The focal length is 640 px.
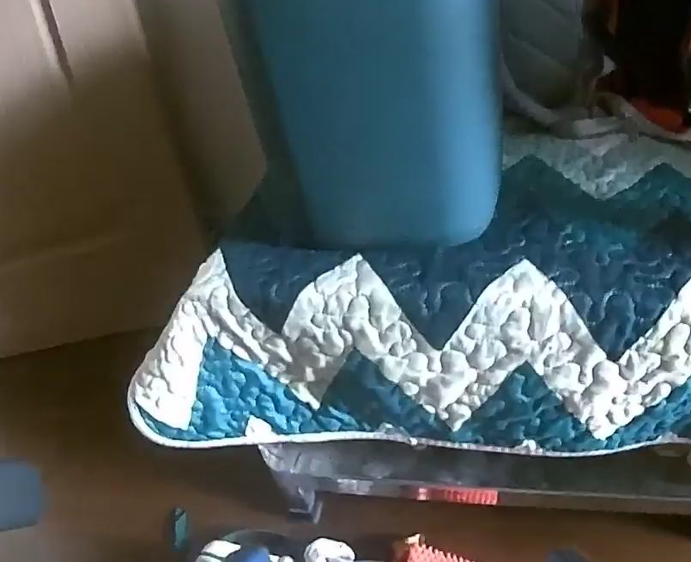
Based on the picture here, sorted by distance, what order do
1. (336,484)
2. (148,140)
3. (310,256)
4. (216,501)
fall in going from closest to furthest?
(310,256), (336,484), (216,501), (148,140)

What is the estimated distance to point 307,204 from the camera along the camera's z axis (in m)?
0.564

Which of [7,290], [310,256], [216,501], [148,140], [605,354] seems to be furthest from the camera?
[7,290]

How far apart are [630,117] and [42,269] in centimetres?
103.7

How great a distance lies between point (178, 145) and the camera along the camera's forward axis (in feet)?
3.421

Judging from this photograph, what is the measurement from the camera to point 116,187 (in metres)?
1.060

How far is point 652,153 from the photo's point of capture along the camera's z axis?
0.654m

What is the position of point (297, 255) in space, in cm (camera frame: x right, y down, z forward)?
(-4.5, -2.4, 59.3)

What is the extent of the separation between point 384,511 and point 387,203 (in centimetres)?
44.6

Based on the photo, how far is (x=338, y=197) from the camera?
0.550m

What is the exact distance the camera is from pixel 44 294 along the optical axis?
1179 millimetres

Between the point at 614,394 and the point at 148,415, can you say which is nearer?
the point at 614,394

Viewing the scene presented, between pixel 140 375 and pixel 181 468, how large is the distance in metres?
0.361

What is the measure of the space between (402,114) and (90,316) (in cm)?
93.6

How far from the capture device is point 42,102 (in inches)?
37.73

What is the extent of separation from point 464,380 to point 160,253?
2.465 ft

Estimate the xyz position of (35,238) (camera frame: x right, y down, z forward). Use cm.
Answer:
(-58.7, -10.2, 111.2)

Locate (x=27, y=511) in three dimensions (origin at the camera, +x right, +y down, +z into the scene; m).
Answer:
(-0.088, 0.057, 0.149)

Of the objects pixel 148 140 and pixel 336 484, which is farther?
pixel 148 140

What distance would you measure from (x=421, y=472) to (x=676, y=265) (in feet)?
1.237

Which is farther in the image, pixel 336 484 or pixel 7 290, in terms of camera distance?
pixel 7 290

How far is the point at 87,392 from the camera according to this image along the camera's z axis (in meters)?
1.128

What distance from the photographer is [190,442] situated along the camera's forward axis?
0.658 m
